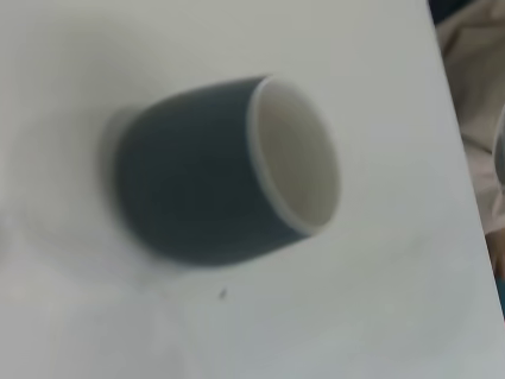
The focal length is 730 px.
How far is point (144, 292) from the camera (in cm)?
37.0
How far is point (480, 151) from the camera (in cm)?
113.4
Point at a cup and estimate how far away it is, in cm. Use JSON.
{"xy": [226, 169], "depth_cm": 32.8}
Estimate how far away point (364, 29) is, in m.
0.667
